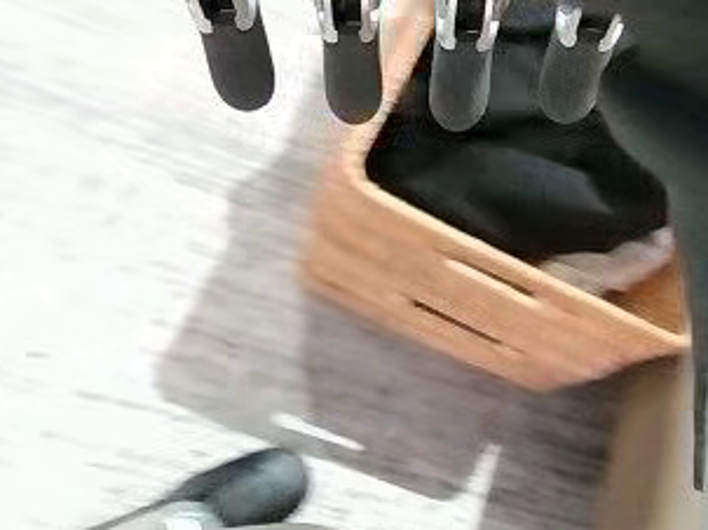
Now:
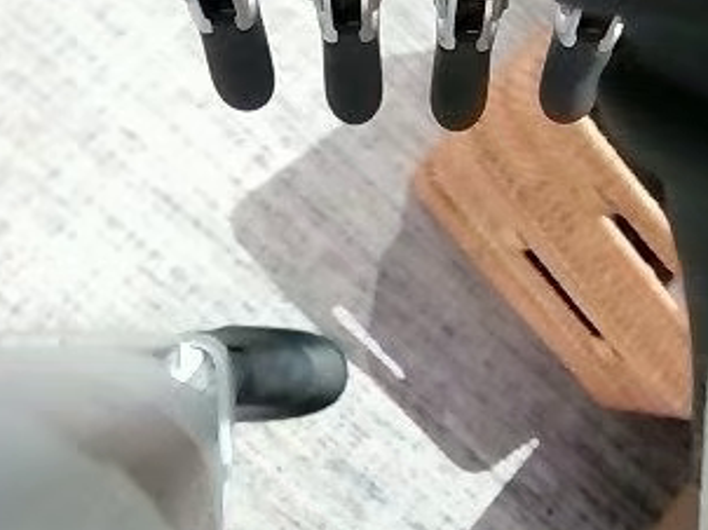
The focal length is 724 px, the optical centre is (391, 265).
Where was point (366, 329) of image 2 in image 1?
[312, 423]
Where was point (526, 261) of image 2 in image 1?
[417, 309]
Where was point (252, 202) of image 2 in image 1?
[167, 361]
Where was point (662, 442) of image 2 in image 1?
[602, 396]
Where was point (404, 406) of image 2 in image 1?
[371, 472]
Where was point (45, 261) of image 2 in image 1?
[5, 497]
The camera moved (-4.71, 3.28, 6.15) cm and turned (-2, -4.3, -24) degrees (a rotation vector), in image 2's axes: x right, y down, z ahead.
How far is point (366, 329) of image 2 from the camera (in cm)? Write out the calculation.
Same point in image 1: (312, 423)
Lens distortion: small
Corrected for the turn = (312, 423) rotated by (2, 4.3, 24) degrees = (314, 362)
Shift in x = 314 - 366 = -52 px
Pixels from centre = 314 - 391 = -77 px
Depth = (focal length * move right - pixels from centre * move ahead) / shift = (724 * (-4.71) - (-77) * 6.15) / (-52) = (-3410.04 - (-473.55)) / (-52) = -2936.49 / (-52) = 56.5 cm
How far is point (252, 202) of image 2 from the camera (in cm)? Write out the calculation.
Same point in image 1: (167, 361)
Lens distortion: small
Corrected for the turn = (167, 361) rotated by (2, 4.3, 24) degrees = (210, 248)
Shift in y = 248 - 202 = 46 px
Pixels from centre = 248 - 265 = -17 px
Depth = (focal length * move down - pixels from centre * move ahead) / shift = (724 * 3.28 - (-17) * 6.15) / 46 = (2374.72 - (-104.55)) / 46 = 2479.27 / 46 = 53.9 cm
